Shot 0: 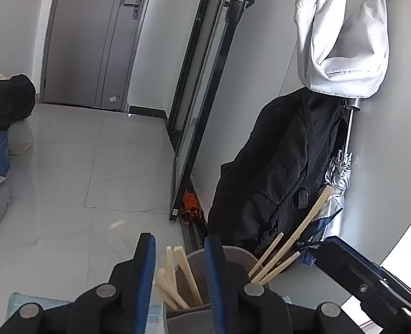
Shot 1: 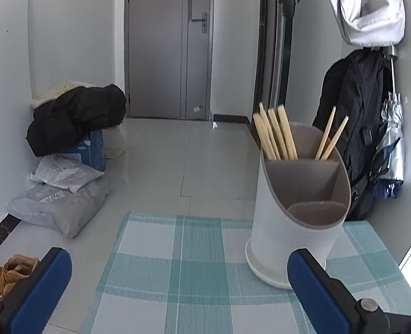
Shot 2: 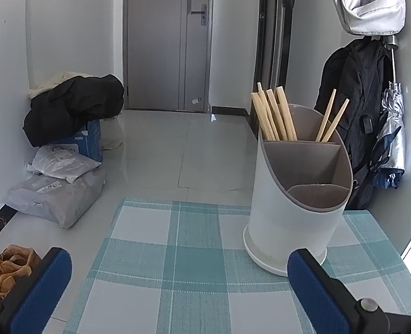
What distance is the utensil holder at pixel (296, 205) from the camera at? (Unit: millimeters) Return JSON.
{"estimate_mm": 226}
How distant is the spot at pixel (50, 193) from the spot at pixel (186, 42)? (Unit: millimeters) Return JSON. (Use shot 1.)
{"estimate_mm": 1887}
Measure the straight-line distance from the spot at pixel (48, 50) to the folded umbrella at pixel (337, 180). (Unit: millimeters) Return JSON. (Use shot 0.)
{"estimate_mm": 2374}
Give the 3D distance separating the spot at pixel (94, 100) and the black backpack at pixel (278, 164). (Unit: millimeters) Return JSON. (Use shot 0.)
{"estimate_mm": 2164}
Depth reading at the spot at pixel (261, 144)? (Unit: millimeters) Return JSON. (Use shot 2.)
{"estimate_mm": 254}
